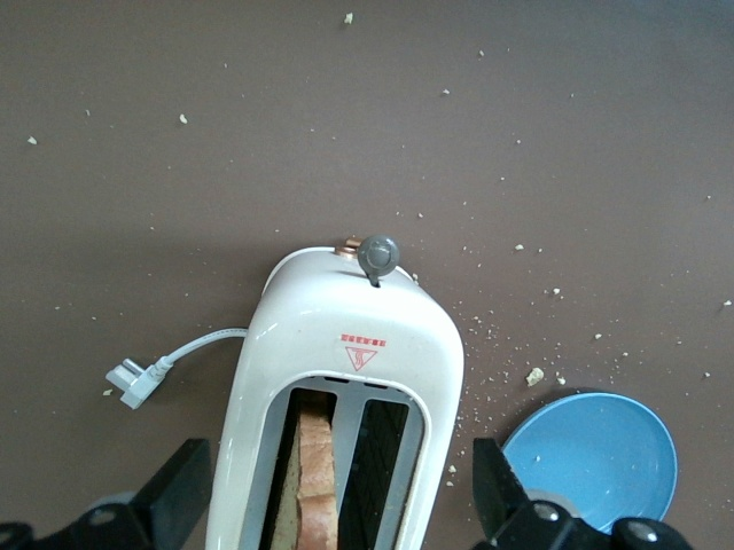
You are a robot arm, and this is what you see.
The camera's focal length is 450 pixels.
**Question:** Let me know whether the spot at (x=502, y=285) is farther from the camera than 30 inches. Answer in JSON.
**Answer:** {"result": false}

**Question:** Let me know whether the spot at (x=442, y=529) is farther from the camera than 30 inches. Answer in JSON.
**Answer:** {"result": false}

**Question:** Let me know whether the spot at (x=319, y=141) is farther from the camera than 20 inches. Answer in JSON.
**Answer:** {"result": false}

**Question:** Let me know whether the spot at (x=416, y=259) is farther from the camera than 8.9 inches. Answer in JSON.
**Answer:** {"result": true}

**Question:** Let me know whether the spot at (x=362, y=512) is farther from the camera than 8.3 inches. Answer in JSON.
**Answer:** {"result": true}

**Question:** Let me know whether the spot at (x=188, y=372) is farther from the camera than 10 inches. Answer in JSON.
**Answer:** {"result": true}

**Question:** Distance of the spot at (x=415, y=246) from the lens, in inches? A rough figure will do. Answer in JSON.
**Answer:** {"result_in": 16}

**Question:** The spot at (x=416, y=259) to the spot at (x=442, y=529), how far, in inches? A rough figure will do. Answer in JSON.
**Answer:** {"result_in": 11}

